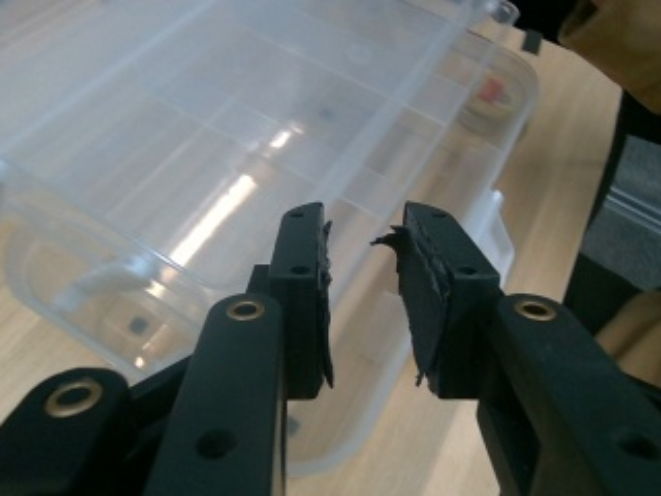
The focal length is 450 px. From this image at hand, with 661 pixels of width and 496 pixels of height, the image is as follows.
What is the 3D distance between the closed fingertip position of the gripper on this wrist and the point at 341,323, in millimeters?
210

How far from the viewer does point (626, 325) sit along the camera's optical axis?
38.7cm

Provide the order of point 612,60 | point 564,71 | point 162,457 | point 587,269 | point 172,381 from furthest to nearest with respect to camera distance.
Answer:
1. point 564,71
2. point 587,269
3. point 612,60
4. point 172,381
5. point 162,457

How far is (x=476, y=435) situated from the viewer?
0.29 m

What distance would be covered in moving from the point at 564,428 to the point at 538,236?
13.90 inches

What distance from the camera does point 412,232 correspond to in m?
0.11

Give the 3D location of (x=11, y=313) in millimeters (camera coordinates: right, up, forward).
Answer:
(-212, -43, 295)

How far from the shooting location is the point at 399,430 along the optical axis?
0.926 ft

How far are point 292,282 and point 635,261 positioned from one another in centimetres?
138.2

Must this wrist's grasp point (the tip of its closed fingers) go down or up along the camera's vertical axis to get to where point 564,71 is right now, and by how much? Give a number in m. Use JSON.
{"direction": "up", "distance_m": 0.200}

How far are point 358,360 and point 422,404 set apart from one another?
50 millimetres

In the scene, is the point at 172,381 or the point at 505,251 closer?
the point at 172,381

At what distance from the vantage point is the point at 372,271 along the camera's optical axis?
340 mm

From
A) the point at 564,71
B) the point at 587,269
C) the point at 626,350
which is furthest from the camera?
the point at 564,71

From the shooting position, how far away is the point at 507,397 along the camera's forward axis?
0.07 m

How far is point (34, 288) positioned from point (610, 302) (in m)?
0.48

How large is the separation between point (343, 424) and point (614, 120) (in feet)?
1.37

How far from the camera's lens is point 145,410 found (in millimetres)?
67

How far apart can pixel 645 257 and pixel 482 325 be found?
54.76 inches

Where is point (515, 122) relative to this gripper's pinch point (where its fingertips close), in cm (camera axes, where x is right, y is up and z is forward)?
(11.3, 8.5, 18.7)

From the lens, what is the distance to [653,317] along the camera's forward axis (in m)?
0.39

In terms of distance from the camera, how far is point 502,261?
28.8 centimetres

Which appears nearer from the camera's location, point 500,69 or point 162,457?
point 162,457

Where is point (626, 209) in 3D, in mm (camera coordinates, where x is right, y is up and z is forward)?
(849, 110, 1276)

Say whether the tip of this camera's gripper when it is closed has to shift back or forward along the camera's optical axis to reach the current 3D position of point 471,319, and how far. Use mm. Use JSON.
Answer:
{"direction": "back", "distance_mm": 29}

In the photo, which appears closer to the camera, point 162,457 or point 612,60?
point 162,457

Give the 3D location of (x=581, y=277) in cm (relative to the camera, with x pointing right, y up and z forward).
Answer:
(24.4, -2.9, 43.4)
